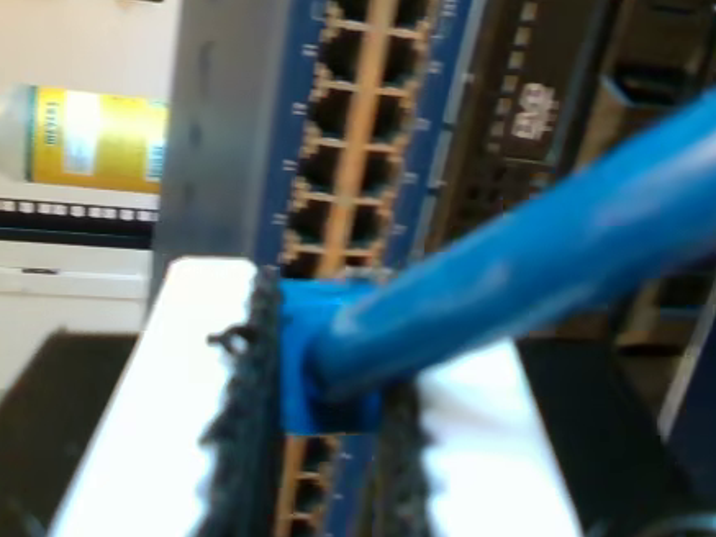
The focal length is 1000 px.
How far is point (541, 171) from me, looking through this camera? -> around 24.6cm
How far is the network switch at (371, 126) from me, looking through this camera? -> around 23.9cm
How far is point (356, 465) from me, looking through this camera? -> around 28.7cm
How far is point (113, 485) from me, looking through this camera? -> around 7.0cm
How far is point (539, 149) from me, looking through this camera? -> around 24.3cm
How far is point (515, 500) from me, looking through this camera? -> around 6.9cm
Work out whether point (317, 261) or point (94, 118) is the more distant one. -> point (94, 118)
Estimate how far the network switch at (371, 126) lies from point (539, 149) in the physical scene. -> around 4.1cm
